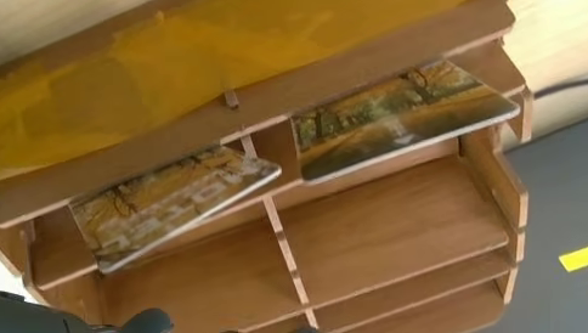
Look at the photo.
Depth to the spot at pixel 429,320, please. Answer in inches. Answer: 11.1 in
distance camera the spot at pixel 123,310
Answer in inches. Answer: 9.6 in
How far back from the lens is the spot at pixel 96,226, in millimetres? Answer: 144 mm
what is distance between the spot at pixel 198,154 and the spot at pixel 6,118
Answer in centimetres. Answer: 7.6 cm
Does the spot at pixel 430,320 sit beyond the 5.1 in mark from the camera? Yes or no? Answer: yes
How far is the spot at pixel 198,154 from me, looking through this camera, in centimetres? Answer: 17.6 cm
